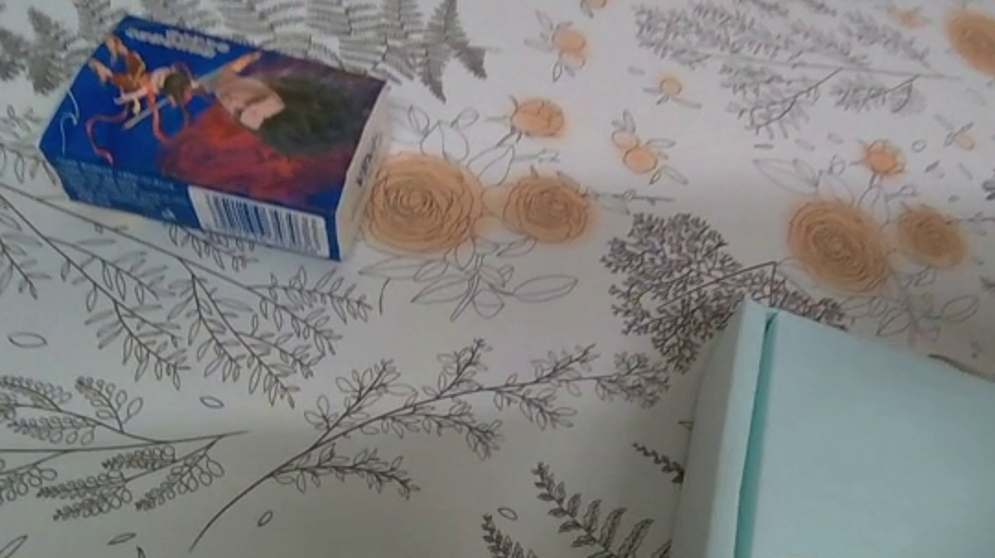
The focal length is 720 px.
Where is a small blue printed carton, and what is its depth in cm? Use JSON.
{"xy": [212, 137], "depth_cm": 18.5}
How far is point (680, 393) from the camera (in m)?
0.214
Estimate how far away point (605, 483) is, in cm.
19.5
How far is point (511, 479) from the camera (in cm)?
19.0
